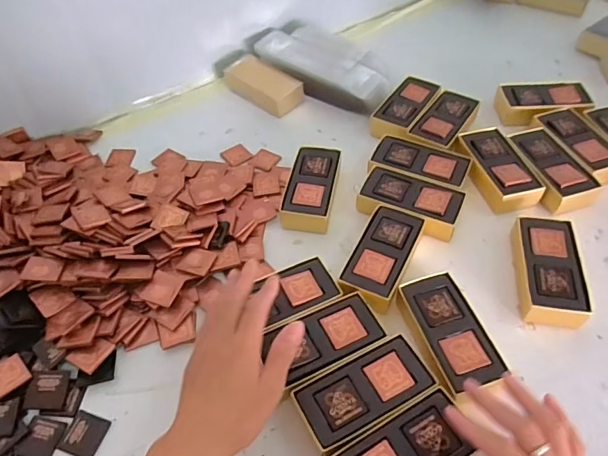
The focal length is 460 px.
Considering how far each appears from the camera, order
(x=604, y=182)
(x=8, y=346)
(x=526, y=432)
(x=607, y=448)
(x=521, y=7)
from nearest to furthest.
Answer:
(x=526, y=432) < (x=607, y=448) < (x=8, y=346) < (x=604, y=182) < (x=521, y=7)

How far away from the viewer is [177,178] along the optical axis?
0.588 metres

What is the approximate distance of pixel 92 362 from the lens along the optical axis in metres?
0.431

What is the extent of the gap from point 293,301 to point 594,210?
0.370 m

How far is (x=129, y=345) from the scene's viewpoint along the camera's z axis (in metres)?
0.451

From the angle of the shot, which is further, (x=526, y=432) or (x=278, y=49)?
(x=278, y=49)

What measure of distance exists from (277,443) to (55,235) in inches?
13.00

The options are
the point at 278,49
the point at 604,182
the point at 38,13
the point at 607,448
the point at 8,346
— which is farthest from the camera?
the point at 278,49

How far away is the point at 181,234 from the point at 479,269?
1.084 feet

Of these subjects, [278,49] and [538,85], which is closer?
[538,85]

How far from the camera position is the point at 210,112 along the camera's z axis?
0.698 m

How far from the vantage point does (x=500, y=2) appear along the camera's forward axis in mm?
872

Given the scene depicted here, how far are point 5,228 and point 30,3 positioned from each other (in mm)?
309

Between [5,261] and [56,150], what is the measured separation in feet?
0.689

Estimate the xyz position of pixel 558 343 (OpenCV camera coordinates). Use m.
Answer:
(0.245, 0.111, 0.441)

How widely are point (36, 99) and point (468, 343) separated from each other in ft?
2.118

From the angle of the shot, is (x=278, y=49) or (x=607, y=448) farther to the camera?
(x=278, y=49)

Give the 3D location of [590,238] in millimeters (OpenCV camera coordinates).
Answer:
(325, 11, 520)

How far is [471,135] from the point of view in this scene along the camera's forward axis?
58.8cm

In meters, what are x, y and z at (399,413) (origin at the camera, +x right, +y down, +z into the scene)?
(0.078, 0.152, 0.375)

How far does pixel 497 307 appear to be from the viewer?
470 millimetres

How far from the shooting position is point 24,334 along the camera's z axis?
0.446m

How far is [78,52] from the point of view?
2.159ft
